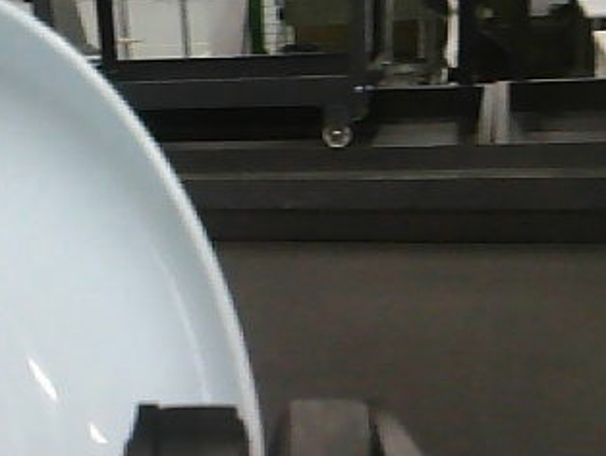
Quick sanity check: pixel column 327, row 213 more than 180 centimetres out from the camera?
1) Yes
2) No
2) No
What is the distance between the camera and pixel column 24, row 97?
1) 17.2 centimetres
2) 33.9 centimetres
1) 17.2 centimetres
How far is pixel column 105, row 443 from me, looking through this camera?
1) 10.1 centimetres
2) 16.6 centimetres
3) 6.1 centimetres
2) 16.6 centimetres
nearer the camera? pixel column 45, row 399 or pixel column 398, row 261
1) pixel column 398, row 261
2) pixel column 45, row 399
2) pixel column 45, row 399
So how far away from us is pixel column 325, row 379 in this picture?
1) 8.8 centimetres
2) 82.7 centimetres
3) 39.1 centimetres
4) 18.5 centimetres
2) 82.7 centimetres
